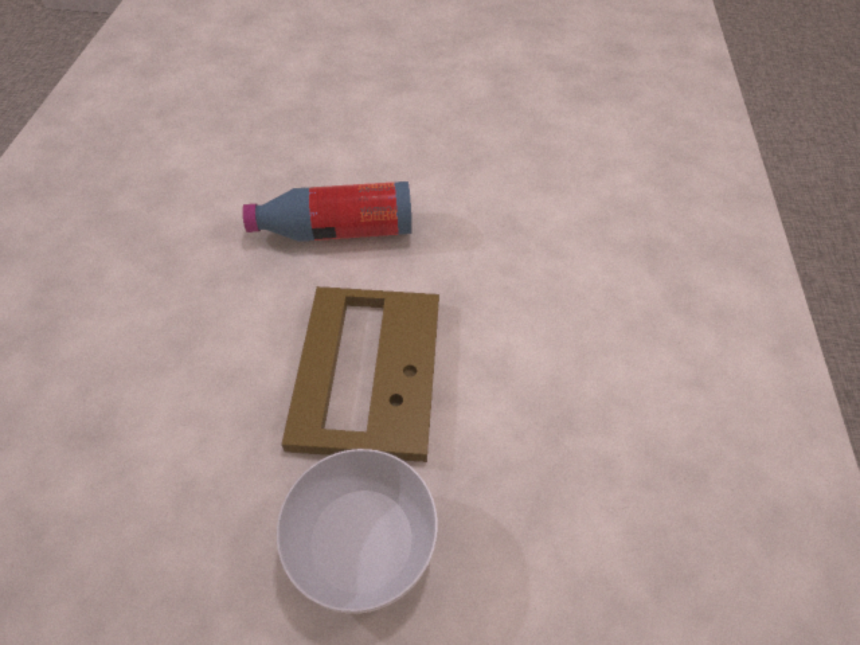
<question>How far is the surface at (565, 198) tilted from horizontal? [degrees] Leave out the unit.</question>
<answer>0</answer>
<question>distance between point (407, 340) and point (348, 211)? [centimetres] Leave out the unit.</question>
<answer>15.6</answer>
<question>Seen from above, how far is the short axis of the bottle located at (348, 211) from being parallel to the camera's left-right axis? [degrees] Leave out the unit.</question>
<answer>83</answer>
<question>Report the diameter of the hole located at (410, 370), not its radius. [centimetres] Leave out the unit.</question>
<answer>1.3</answer>
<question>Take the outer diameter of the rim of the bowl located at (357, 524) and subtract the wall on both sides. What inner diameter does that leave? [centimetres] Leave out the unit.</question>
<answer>11.5</answer>
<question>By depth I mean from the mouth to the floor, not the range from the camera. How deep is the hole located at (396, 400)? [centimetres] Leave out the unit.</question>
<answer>1.2</answer>
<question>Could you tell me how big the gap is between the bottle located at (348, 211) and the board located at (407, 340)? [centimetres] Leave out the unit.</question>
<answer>6.3</answer>
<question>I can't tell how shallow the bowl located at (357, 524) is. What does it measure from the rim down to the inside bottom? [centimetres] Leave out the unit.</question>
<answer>4.1</answer>
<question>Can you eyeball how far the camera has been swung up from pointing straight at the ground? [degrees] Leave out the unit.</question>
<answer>35</answer>
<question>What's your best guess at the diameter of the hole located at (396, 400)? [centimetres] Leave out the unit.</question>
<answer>1.3</answer>
